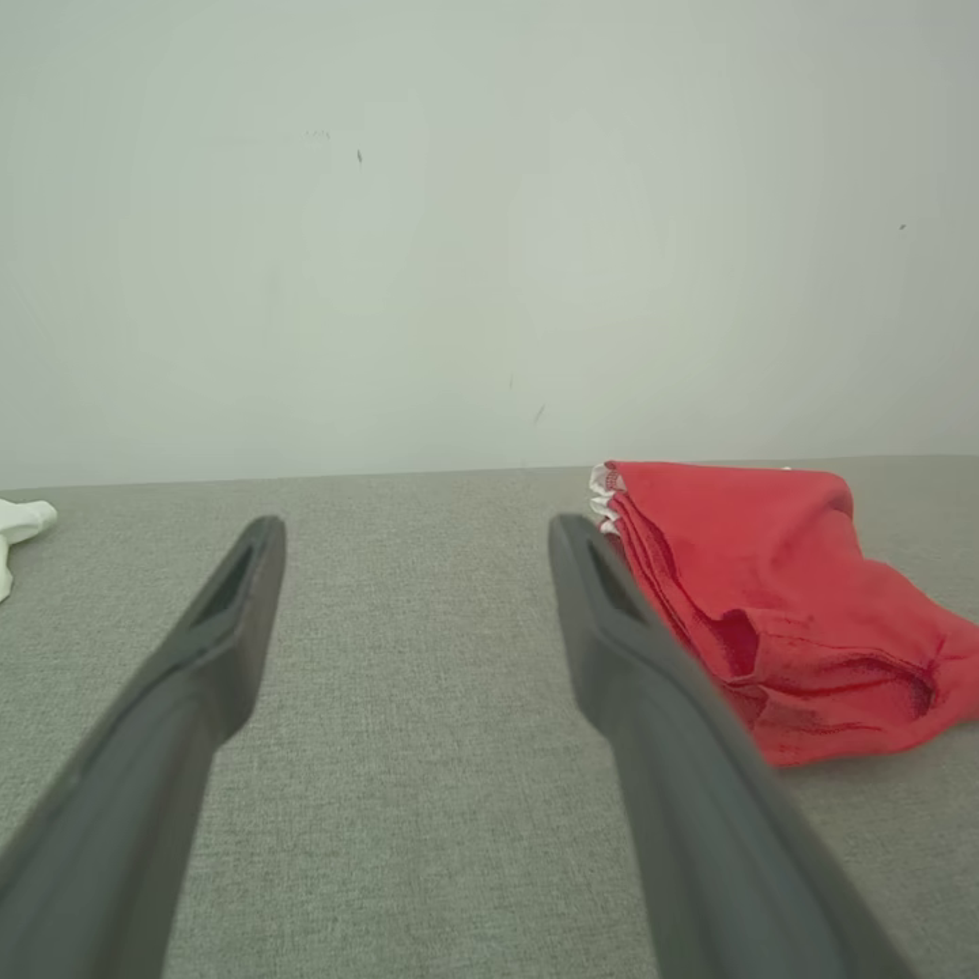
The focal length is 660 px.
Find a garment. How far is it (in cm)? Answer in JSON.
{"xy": [796, 611], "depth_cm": 26.3}
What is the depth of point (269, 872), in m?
0.223
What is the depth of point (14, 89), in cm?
53.6
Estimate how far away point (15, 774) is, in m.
0.252
